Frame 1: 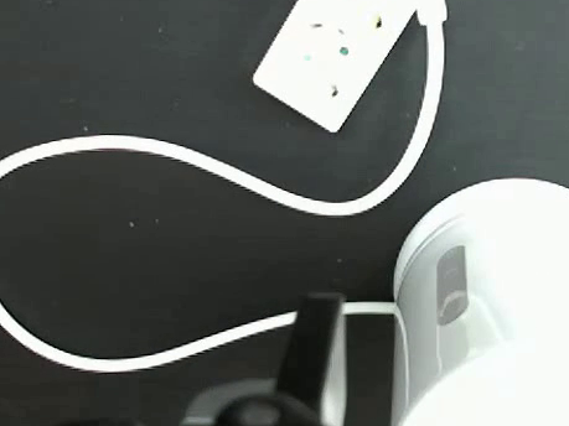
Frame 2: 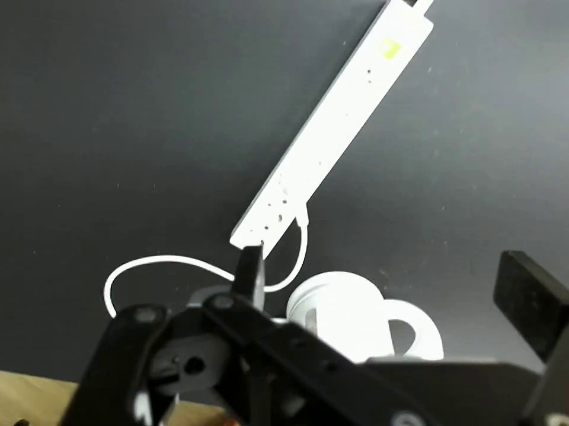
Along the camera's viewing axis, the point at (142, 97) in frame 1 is 50.7 cm out.
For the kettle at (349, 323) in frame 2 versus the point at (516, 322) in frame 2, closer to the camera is the point at (516, 322) in frame 2.
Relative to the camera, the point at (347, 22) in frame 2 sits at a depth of 45.6 cm.
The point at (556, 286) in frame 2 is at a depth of 12.6 cm.
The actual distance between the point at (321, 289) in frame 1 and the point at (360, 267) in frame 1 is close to 2.7 cm.
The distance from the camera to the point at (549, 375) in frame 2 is 7.8 cm.
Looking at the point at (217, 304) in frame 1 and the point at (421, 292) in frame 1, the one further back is the point at (217, 304) in frame 1.
